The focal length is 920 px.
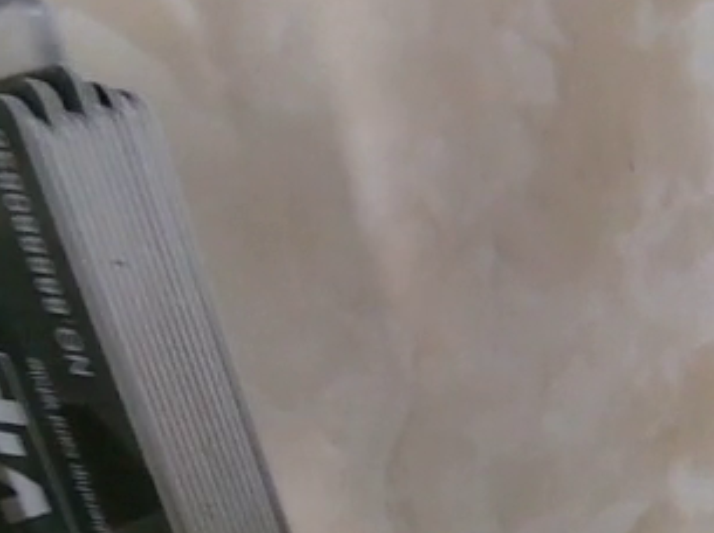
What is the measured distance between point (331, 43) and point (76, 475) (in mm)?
111

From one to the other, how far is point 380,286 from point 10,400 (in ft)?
0.34

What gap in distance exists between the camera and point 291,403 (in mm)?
196

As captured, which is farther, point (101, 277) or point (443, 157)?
point (443, 157)

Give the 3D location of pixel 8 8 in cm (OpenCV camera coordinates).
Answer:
(-5.8, -4.4, 16.0)

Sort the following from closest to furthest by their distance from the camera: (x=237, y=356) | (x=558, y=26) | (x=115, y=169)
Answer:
(x=115, y=169)
(x=237, y=356)
(x=558, y=26)

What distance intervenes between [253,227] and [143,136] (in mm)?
92

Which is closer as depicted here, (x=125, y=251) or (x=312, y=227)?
(x=125, y=251)

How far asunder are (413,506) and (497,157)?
8.4 cm

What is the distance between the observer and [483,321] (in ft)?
0.71

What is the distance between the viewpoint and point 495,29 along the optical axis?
209 mm

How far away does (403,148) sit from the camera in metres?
0.20

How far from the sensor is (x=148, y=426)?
9.9cm

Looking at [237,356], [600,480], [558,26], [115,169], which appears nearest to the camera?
[115,169]

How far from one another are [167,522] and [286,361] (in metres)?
0.09

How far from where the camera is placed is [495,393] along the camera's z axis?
22.2cm

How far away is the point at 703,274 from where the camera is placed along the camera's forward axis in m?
0.25

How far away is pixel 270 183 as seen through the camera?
0.19 m

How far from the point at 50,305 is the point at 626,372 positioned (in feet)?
0.59

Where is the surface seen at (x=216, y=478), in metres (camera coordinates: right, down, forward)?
(-0.015, 0.023, 0.102)

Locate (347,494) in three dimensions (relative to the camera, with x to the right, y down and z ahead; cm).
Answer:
(-0.2, 5.1, 20.6)

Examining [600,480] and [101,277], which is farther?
[600,480]

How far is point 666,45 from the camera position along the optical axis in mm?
235
